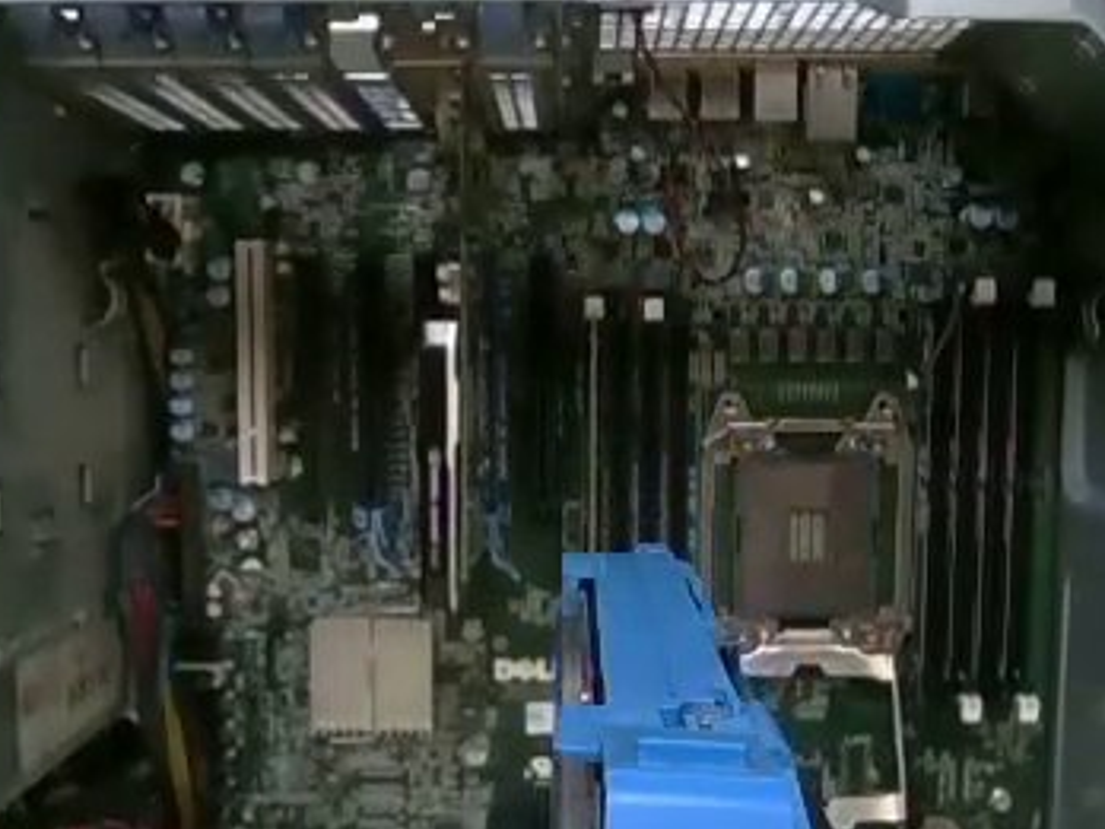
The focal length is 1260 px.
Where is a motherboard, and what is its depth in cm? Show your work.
Pixel: (757, 347)
Opposite edges: (185, 535), (1051, 493)
Size in pixels = √((1051 − 185)² + (535 − 493)²) = 867 px
Real size ≈ 31.2 cm
Depth = focal length × real size / size in pixels = 1260 × 31.2 / 867 = 45.3 cm
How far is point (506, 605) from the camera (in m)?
0.455
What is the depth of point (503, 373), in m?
0.445
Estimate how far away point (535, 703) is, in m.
0.459
